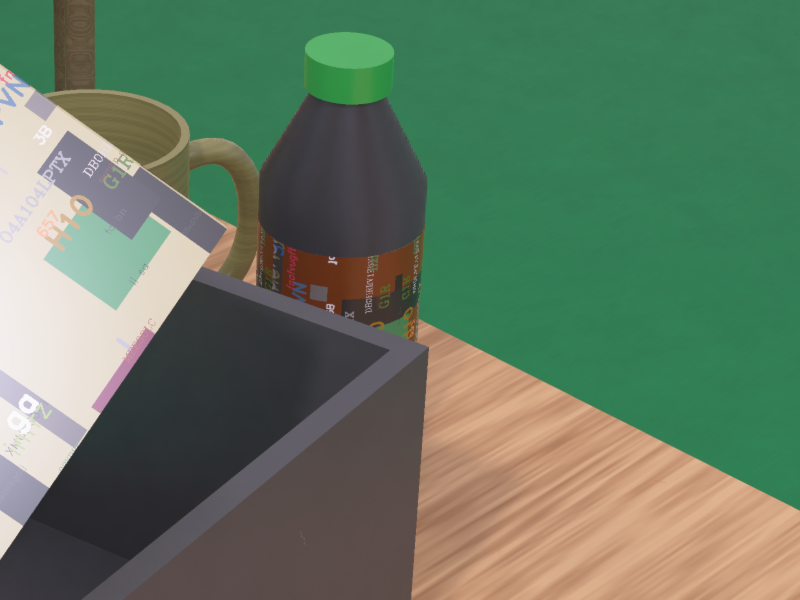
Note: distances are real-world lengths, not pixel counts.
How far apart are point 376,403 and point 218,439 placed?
0.088m

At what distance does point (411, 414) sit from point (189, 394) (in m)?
0.084

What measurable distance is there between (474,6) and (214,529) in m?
2.621

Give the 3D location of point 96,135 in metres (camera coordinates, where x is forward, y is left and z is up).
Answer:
(0.626, 0.078, 0.042)

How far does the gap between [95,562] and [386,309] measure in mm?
131

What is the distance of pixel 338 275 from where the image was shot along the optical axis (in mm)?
825

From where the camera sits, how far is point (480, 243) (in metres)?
2.646

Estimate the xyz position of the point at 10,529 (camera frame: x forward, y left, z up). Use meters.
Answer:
(0.600, 0.096, -0.057)

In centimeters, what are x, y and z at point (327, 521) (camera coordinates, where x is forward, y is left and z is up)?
(69.8, 2.1, -6.4)

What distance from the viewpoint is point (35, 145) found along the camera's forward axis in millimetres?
621

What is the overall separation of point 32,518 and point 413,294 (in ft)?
0.501

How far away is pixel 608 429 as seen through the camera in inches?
35.91

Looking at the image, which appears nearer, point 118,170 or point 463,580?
point 118,170

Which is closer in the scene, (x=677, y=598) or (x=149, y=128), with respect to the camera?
(x=677, y=598)

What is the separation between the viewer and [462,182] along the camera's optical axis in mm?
2771

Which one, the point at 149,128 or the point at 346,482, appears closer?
the point at 346,482

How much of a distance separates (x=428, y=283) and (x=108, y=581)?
1.953 m

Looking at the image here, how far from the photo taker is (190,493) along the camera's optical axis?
790 millimetres

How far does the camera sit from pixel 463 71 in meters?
3.036

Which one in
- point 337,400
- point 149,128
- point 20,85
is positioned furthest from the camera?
point 149,128

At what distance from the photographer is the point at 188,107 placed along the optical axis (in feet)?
9.521

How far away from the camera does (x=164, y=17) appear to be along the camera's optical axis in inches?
123.23

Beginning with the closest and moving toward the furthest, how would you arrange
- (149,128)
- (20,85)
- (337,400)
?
(20,85) < (337,400) < (149,128)
